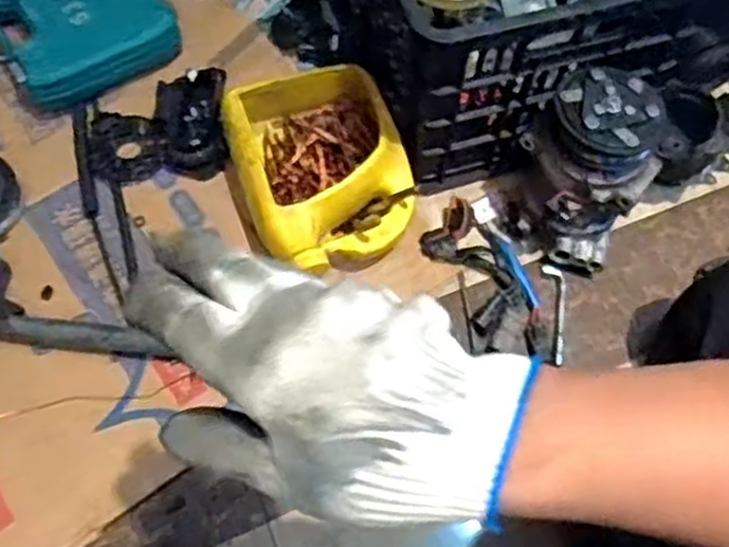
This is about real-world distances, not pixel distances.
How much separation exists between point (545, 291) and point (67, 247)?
0.546 meters

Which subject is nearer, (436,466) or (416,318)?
(436,466)

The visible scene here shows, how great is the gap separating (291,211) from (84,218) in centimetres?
26.6

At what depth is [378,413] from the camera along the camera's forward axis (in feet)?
0.907

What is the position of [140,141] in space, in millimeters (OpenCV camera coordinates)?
(-274, -164, 972)

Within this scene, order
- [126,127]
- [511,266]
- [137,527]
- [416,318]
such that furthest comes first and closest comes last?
[126,127], [511,266], [137,527], [416,318]

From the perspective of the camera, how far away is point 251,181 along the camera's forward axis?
82.7cm

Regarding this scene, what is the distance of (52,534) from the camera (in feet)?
2.522

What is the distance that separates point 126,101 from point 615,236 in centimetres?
62.5

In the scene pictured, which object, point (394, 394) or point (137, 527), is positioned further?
point (137, 527)

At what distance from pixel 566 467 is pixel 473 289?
62.3cm

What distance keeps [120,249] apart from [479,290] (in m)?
0.413

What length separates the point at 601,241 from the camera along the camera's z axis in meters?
0.885

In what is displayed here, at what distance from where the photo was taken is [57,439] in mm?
806

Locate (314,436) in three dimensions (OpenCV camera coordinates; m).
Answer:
(-0.017, 0.056, 0.275)

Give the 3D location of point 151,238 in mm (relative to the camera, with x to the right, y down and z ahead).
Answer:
(-242, -41, 911)

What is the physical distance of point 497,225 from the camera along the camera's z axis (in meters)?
0.936

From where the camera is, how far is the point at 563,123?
752mm

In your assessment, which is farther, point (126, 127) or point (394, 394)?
point (126, 127)

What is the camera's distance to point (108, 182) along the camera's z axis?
940 mm

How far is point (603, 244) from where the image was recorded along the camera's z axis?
88.7 centimetres

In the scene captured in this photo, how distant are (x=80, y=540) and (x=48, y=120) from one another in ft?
1.627

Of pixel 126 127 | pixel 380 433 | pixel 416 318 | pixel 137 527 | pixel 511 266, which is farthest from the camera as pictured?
pixel 126 127
